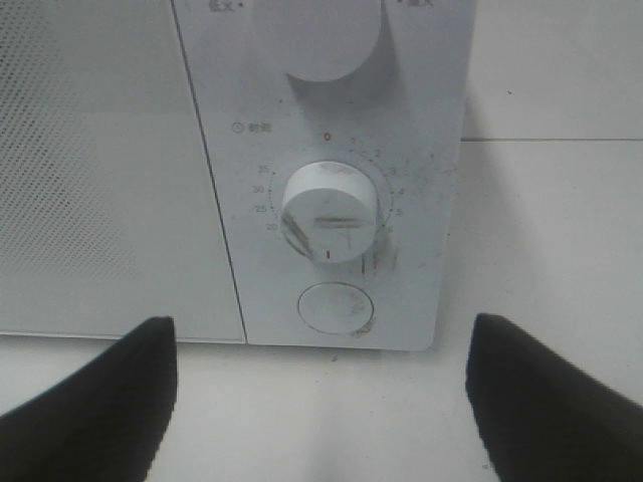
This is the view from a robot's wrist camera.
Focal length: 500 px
The gap from the gripper tips to the round button seen at (336, 306) is around 4 inches.
Judging by the wrist camera, the tool tip reaches alignment with the timer knob seen at (330, 214) by moving up.
The axial distance from the jaws to the timer knob seen at (330, 214) is 3 inches.
